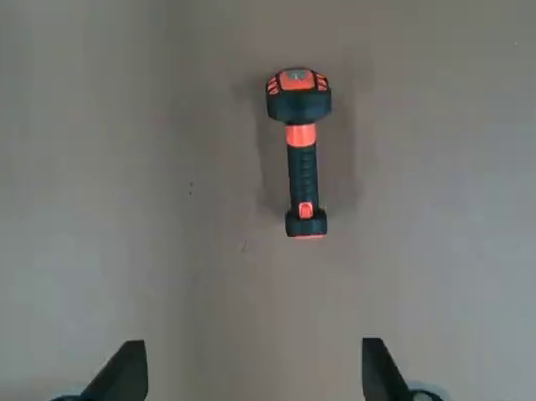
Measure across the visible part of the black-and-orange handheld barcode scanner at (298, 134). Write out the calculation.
True span ≈ 19.0 cm
Opposite edges: (298, 68), (298, 237)
Span in the image = 237 - 68 = 169 px
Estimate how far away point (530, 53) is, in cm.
45.6
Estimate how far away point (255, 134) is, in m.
0.480
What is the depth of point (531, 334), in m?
0.505
